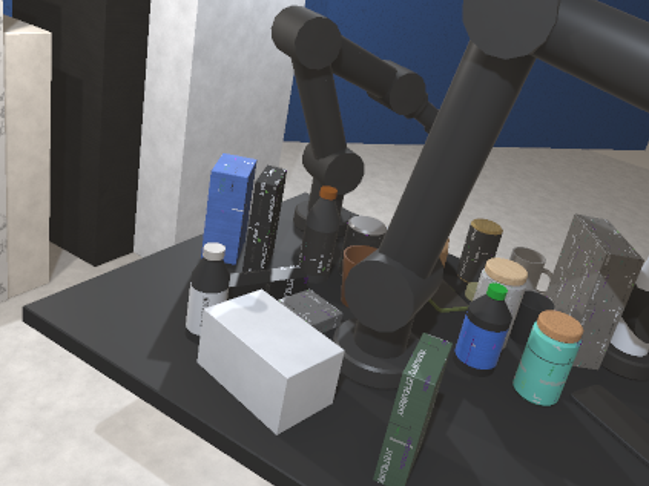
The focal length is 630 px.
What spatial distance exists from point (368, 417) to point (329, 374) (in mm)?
89

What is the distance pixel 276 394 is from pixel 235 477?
0.880 metres

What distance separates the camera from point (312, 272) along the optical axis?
45.55 inches

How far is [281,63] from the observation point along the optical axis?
7.831 ft

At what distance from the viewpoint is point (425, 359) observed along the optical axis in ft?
2.411

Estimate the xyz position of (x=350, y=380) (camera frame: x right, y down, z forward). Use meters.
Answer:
(0.039, 0.201, 0.938)

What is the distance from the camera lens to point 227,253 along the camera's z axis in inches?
45.98

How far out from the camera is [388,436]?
0.746 metres

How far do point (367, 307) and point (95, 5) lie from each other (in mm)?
1491

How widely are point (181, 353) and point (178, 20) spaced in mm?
1369

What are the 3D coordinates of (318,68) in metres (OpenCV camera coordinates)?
(-0.011, -0.318, 1.141)

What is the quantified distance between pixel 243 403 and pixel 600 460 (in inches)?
19.64

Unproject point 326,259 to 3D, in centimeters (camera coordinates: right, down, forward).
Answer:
(0.3, 3.0, 115.1)

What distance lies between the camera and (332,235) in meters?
1.130

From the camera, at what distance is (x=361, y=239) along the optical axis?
1149 millimetres

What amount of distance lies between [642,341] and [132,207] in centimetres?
179.3

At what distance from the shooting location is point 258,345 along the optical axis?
0.827m

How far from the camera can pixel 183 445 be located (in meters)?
1.647
